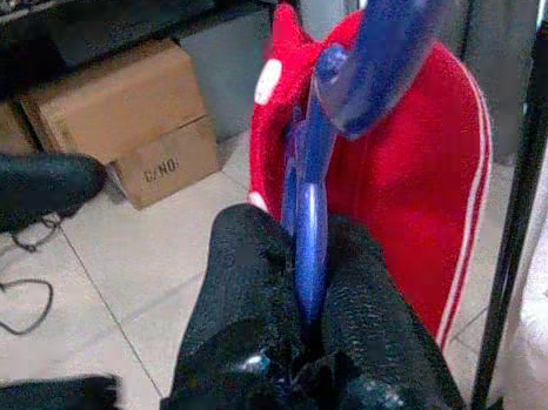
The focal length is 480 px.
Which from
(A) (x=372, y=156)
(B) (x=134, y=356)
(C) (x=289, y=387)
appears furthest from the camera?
(B) (x=134, y=356)

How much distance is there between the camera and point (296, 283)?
2.72 inches

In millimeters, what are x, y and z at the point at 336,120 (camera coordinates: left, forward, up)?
(-8, 63, 11)

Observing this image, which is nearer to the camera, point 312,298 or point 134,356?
point 312,298

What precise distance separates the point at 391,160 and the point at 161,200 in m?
1.34

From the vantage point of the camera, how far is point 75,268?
4.137 ft

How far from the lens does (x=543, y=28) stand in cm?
38.9

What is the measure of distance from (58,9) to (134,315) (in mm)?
737

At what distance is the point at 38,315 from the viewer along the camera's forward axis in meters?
1.16

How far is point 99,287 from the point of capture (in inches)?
46.76

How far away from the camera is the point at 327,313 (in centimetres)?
6.6

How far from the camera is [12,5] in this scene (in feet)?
3.38

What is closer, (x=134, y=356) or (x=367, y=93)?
(x=367, y=93)

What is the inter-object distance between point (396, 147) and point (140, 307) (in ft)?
3.54

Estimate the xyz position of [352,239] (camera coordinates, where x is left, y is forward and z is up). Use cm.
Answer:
(-1.3, 7.7, -0.5)

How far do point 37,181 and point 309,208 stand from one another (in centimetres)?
10.6

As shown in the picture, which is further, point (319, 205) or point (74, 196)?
point (74, 196)

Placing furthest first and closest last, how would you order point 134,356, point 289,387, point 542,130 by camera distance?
point 134,356 > point 542,130 > point 289,387

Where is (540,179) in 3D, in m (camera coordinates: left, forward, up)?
(-0.270, 0.487, 0.027)

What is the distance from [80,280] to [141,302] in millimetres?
221

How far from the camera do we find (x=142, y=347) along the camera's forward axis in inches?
40.35

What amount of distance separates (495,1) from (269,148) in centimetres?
114.9

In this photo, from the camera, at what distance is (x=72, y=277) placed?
1235 millimetres
